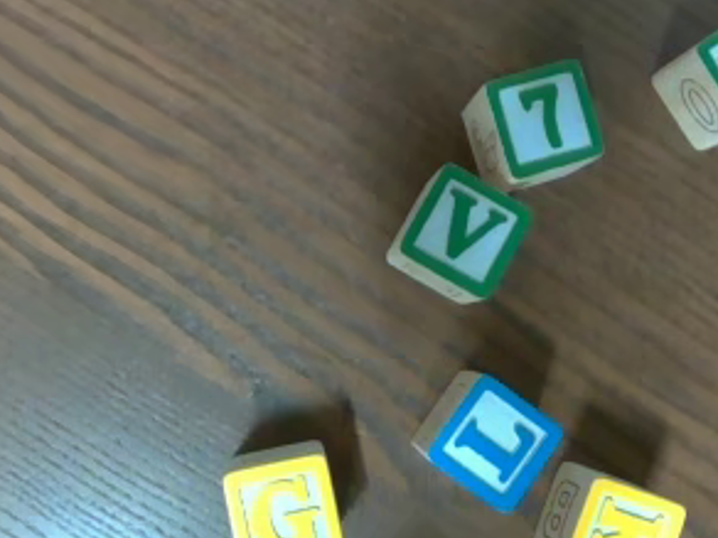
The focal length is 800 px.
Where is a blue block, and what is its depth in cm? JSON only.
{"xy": [500, 438], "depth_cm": 23.0}
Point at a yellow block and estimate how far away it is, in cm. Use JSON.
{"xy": [630, 524], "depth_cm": 23.2}
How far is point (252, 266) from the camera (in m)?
0.257
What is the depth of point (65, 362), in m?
0.253
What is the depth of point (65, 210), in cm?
25.3
